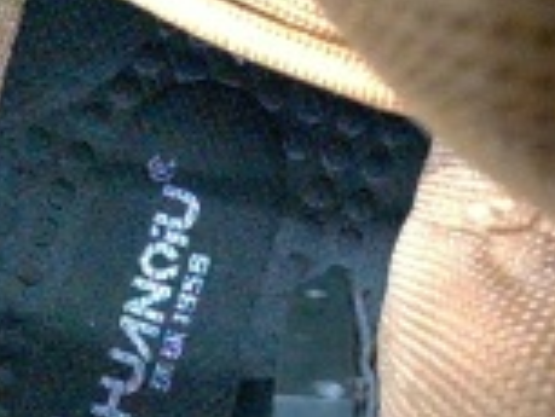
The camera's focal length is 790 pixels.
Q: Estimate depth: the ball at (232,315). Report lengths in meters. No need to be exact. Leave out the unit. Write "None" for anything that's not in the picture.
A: None
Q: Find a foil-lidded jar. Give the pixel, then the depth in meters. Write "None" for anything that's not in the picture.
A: None
Q: I want to know how far the point at (223,230) is from the camera. Report lengths in meters. No need to be exact. Leave out the unit.
A: 0.13
Q: From the viewpoint of this shot, is the point at (183,277) under 0.066 m away? Reply YES or NO.
A: NO
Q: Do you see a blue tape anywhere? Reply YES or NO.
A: NO
